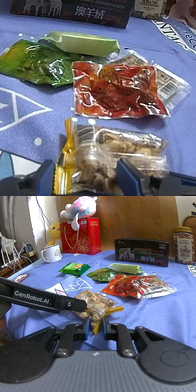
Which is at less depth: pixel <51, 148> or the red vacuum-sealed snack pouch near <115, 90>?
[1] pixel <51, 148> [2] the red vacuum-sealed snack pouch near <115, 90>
1
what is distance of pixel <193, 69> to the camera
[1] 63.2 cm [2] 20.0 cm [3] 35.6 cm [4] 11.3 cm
3
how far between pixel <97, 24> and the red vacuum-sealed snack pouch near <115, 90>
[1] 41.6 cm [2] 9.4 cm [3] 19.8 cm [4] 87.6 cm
3
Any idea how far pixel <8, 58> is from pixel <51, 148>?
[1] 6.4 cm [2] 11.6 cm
2
